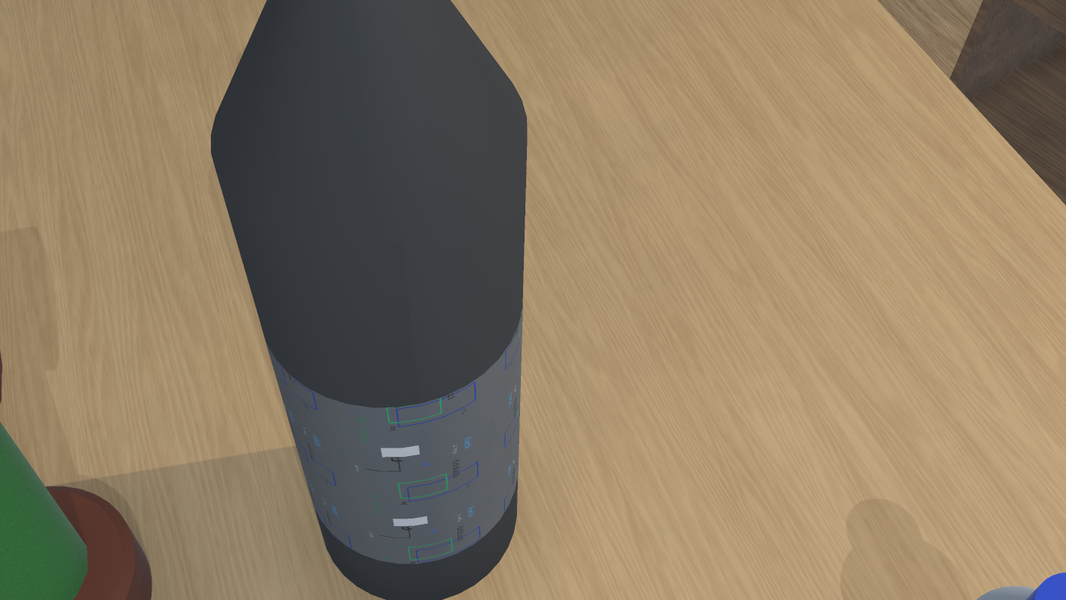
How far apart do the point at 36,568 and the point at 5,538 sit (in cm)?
2.7

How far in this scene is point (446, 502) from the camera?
0.393 meters

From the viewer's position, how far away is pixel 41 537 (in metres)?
0.386

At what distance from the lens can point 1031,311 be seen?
1.849ft

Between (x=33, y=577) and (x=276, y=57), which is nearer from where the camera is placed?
(x=276, y=57)

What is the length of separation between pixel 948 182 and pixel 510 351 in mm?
372

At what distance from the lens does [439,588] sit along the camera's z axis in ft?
1.474

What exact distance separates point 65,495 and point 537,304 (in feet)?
0.785

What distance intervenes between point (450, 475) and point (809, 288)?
0.879 ft

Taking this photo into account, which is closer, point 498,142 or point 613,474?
point 498,142

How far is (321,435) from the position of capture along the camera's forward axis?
36.1 centimetres

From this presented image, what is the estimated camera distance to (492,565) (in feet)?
1.523

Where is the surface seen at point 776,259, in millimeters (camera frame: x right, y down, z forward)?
(132, -22, 581)

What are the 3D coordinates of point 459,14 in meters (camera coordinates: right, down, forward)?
(-0.019, -0.075, 0.282)

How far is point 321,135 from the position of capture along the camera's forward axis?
0.864 ft

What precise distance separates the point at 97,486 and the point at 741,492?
293mm

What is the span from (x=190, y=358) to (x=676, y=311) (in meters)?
0.246

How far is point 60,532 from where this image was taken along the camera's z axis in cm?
40.0

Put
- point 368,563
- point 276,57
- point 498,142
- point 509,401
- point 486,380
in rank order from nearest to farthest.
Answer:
point 276,57 < point 498,142 < point 486,380 < point 509,401 < point 368,563

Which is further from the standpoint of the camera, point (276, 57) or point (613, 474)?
point (613, 474)

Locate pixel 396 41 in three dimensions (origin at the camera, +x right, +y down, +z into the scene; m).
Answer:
(-0.033, -0.062, 0.257)

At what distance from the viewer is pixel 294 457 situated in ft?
1.638

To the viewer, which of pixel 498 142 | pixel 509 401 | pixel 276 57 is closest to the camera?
pixel 276 57
